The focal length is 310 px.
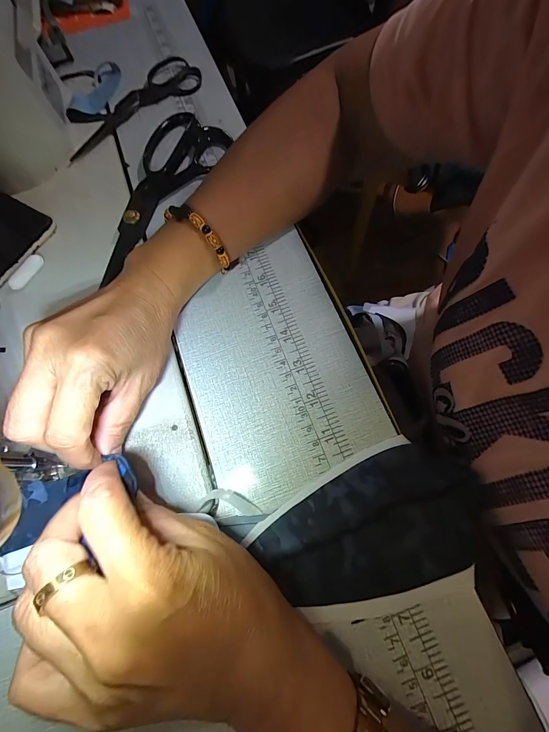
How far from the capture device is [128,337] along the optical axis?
17.5 centimetres

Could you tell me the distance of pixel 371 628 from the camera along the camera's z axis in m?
0.171

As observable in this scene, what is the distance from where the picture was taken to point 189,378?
22.3 cm

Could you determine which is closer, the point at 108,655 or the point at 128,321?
the point at 108,655

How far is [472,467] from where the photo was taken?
20.8 centimetres

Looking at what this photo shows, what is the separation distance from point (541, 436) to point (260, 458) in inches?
6.69

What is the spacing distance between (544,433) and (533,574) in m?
0.081

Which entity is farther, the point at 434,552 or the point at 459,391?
the point at 459,391

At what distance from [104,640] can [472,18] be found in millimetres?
336

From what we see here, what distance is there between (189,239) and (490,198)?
0.666 ft

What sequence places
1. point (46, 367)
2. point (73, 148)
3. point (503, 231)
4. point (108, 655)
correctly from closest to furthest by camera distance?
point (108, 655) < point (46, 367) < point (503, 231) < point (73, 148)

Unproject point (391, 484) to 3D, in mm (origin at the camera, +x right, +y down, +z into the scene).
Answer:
(68, 70, 181)

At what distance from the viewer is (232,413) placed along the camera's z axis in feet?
0.702

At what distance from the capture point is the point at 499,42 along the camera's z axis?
165mm

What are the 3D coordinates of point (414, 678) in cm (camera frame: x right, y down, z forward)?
(7.4, 16.5, 16.3)

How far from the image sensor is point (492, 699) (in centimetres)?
16.0

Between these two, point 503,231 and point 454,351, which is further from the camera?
point 454,351

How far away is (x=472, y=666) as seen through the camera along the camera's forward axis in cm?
16.4

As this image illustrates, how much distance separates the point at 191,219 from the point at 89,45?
34.4 centimetres

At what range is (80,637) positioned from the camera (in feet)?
0.365

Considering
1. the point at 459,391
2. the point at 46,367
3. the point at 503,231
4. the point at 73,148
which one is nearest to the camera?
the point at 46,367

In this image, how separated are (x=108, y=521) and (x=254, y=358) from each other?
0.133 meters

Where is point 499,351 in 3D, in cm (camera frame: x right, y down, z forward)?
(14.0, -0.9, 19.3)
